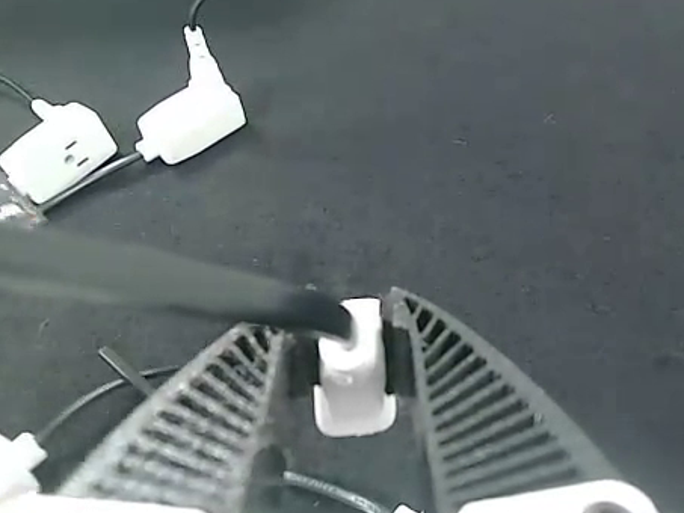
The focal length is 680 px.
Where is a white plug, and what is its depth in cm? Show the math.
Pixel: (61, 150)
Edge pixels: (9, 179), (93, 112)
Apparent size = sqrt((93 - 9)**2 + (179 - 112)**2) = 107 px
Real size ~ 5.0 cm
Distance from the camera = focal length * real size / apparent size = 680 * 5.0 / 107 = 31.8 cm
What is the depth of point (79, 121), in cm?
33.9
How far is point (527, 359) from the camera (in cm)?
25.3
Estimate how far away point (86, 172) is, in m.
0.35
